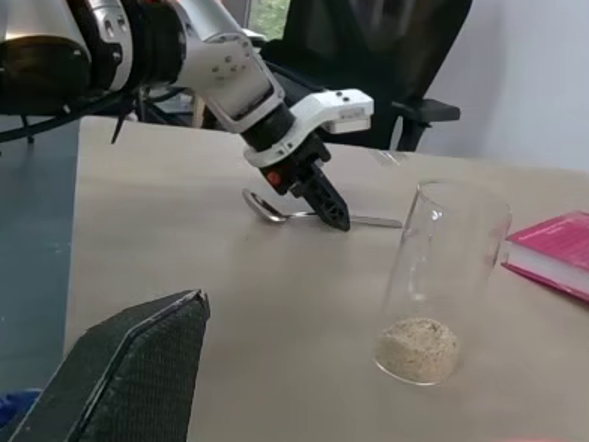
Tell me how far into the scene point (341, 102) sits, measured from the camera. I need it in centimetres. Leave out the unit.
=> 55.5
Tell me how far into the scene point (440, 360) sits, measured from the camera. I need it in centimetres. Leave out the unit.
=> 39.1
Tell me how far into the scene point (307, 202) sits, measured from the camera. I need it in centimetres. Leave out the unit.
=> 57.3
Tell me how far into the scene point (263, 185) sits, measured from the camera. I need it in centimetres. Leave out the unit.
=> 64.8
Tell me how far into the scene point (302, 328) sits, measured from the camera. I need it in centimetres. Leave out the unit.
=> 42.5
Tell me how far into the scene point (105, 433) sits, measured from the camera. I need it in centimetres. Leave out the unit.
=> 6.5
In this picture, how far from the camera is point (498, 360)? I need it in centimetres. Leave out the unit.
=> 42.4
